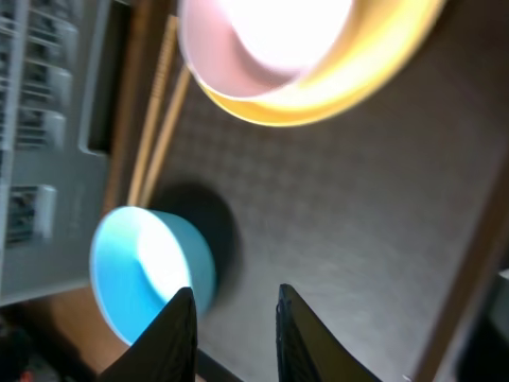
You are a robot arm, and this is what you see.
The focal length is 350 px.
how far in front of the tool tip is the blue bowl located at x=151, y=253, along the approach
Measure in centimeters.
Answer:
20.4 centimeters
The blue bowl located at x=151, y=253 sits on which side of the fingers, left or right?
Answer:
left
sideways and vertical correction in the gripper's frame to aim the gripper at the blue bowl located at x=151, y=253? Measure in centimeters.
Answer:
7.7 centimeters left, then 12.2 centimeters down
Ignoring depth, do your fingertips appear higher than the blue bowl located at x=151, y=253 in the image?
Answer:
no
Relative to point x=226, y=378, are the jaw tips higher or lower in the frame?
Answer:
higher
